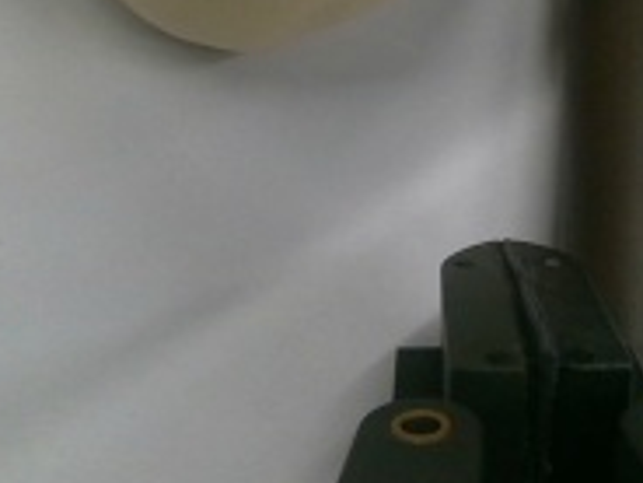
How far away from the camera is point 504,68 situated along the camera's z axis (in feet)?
0.446

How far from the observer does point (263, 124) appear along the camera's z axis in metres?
0.121

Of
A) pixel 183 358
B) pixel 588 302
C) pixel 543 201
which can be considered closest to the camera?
pixel 588 302

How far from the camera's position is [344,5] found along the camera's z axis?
4.42 inches

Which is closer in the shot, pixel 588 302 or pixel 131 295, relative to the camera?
pixel 588 302

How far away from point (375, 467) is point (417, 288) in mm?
53

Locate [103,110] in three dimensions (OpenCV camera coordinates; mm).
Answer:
(-31, -19, 116)

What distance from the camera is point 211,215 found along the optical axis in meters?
0.114

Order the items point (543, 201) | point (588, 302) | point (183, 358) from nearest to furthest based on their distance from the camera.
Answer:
1. point (588, 302)
2. point (183, 358)
3. point (543, 201)

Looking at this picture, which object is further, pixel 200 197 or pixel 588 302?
pixel 200 197

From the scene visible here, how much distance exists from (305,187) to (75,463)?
5.0 centimetres

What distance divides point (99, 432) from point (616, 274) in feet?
0.233

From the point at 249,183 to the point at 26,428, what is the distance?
1.78 inches

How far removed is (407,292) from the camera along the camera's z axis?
116mm

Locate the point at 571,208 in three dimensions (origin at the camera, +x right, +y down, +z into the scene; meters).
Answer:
(0.042, -0.006, 0.123)

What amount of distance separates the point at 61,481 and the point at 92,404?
0.010 metres

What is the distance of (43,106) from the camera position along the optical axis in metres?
0.115

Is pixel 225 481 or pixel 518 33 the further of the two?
pixel 518 33

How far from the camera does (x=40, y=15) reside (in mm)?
120

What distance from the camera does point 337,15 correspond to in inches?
4.52

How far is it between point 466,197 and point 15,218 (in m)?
0.066

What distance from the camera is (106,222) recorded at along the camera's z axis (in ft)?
0.362

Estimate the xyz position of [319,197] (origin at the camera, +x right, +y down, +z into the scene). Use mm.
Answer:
(0, -7, 118)
